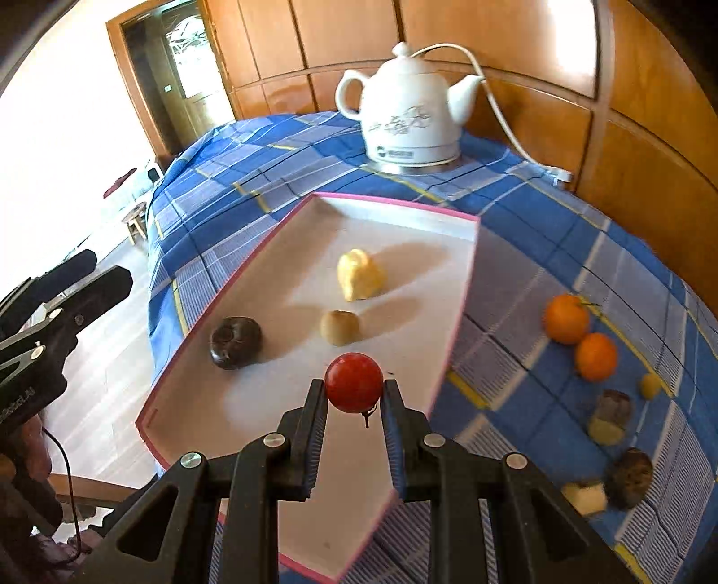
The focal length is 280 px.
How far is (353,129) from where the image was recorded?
0.523m

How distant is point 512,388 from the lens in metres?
0.170

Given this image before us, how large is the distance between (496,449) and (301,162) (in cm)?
47.5

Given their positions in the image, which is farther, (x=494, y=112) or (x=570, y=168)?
(x=494, y=112)

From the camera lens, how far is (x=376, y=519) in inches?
4.33

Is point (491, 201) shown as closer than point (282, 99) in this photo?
Yes

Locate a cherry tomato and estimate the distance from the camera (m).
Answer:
[353, 382], 0.110 m

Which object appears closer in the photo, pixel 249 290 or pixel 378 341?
pixel 378 341

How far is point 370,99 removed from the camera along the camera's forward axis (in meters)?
0.297

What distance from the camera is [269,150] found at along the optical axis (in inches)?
20.96

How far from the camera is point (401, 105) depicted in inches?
10.87

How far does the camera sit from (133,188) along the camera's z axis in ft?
4.714

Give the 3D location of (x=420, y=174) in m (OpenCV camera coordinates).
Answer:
(0.095, -0.197, 0.348)

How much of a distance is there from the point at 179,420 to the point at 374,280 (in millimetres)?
201

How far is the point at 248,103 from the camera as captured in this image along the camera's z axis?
97.5cm

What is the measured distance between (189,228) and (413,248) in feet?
1.116

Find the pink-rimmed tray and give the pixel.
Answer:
(395, 208)

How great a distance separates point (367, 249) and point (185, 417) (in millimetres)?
227

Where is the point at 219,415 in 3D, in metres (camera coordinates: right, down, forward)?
(-0.103, 0.078, 0.185)
